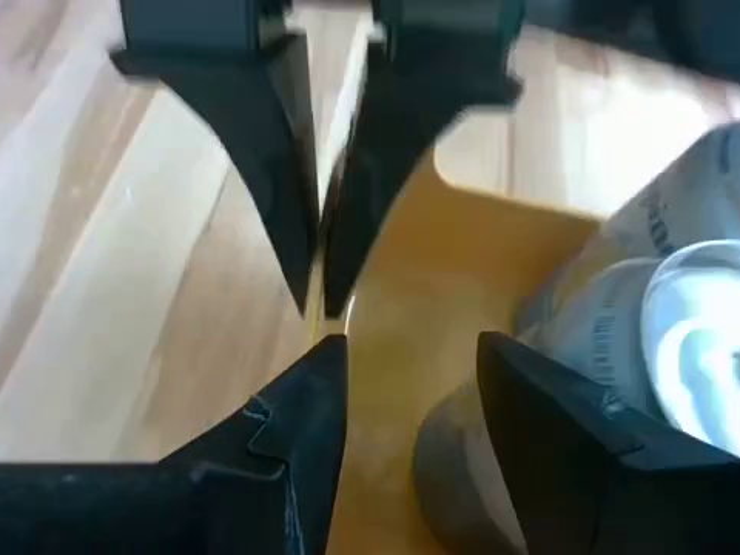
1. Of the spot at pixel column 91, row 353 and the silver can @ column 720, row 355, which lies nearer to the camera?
The silver can @ column 720, row 355.
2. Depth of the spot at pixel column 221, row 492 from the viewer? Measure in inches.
1.6 in.
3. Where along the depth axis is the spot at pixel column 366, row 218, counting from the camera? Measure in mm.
115 mm.
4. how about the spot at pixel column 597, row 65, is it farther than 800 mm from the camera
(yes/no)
No.
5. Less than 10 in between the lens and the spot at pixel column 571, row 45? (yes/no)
No.
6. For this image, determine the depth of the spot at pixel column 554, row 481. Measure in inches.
2.8 in.
